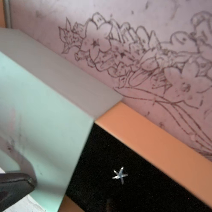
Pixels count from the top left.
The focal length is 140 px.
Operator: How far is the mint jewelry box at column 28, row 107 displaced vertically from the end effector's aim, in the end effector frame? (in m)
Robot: 0.062 up
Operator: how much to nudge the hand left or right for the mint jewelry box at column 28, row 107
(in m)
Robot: 0.041 left
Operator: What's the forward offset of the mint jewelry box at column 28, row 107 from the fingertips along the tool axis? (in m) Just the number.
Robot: 0.008
